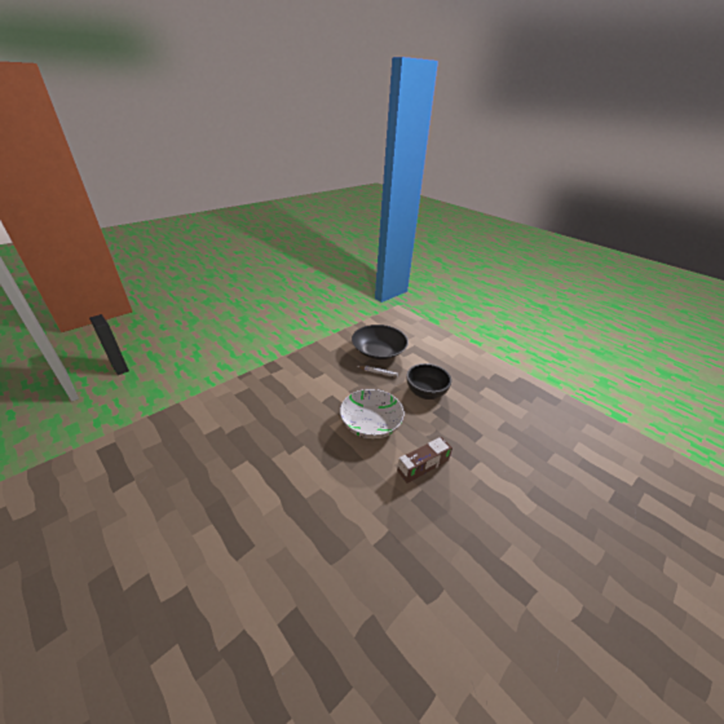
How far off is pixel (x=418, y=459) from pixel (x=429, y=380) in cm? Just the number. 23
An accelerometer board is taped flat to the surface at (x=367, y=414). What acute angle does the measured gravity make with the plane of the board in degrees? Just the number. 90
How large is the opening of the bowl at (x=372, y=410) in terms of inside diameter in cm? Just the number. 11
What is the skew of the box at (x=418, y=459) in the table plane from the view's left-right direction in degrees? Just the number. 32
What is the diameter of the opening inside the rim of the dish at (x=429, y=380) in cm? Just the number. 8
